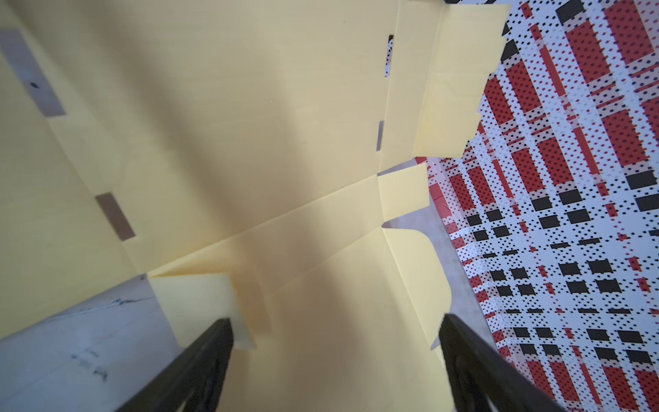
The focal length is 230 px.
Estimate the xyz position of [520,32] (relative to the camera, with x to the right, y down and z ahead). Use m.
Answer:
(0.265, -0.225, 0.327)

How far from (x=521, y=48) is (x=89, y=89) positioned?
46.6cm

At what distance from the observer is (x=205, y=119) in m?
0.091

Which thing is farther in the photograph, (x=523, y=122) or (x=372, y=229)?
(x=523, y=122)

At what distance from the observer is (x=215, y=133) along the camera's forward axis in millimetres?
94

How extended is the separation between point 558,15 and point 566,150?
16.9 centimetres

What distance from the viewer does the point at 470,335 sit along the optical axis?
0.076m

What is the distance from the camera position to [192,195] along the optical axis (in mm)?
98

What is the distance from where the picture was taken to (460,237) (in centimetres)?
46.1

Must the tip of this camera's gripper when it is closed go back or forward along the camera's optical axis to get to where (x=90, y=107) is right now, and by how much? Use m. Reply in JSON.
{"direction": "back", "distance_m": 0.023}

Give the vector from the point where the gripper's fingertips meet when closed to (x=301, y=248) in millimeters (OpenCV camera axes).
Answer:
(-19, -23, 50)

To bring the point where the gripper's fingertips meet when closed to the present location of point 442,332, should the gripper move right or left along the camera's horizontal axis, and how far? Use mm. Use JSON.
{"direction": "right", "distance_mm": 43}

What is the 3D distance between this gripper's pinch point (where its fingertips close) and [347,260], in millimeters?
73

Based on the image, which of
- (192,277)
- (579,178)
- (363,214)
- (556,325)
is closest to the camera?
(192,277)

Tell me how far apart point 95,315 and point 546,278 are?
561mm

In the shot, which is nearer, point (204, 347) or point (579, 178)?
point (204, 347)

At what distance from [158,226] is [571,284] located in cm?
55.6

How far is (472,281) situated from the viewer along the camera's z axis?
46.1 cm

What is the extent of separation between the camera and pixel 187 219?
0.101m

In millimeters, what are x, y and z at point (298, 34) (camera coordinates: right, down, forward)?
(-15, -65, 97)

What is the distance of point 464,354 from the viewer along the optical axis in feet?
0.239

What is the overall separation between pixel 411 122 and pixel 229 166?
0.127 meters

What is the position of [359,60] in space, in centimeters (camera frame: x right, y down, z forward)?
(1.3, -6.9, 12.0)

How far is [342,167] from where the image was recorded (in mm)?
145

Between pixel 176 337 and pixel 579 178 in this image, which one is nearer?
pixel 176 337

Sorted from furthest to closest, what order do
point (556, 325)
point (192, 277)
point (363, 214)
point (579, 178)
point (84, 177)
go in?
point (556, 325)
point (579, 178)
point (363, 214)
point (192, 277)
point (84, 177)

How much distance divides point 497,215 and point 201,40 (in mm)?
484
